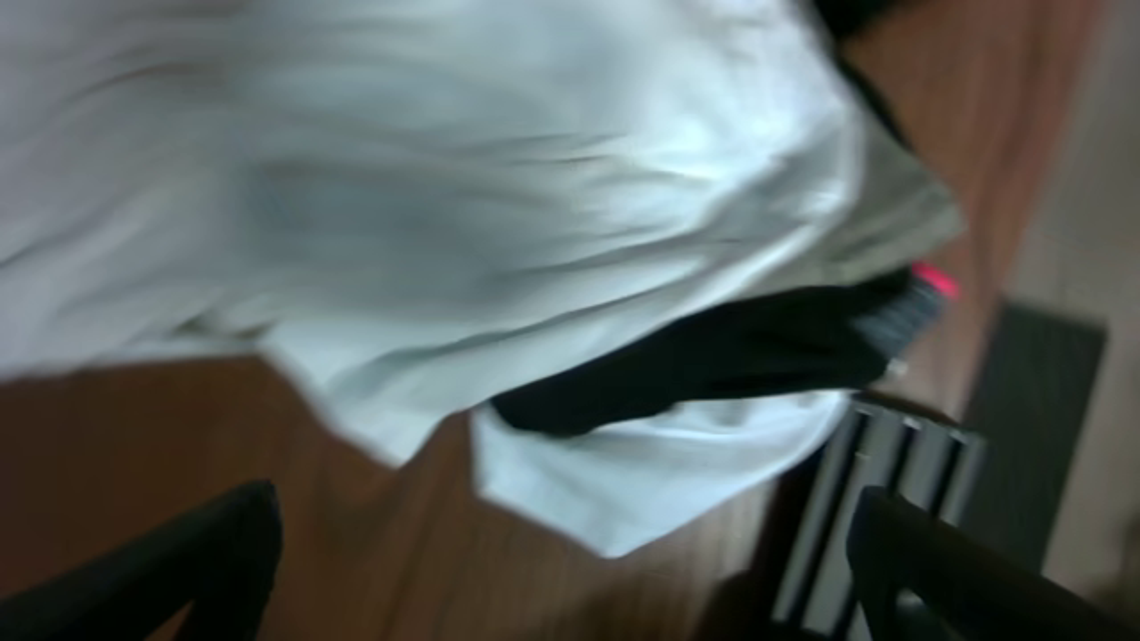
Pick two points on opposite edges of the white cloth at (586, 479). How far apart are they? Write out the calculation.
True size: about 13.0 cm
Edges: (478, 484), (783, 471)
Size in pixels = sqrt((783 - 478)^2 + (484 - 471)^2) = 305 px
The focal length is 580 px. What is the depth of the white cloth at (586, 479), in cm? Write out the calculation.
Distance from the camera = focal length * true size / size in pixels = 580 * 13.0 / 305 = 24.7 cm
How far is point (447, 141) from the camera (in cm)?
19.9
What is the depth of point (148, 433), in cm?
26.1
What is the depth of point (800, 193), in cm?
20.5
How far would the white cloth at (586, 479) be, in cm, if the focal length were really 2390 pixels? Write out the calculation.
Distance from the camera = focal length * true size / size in pixels = 2390 * 13.0 / 305 = 101.9 cm
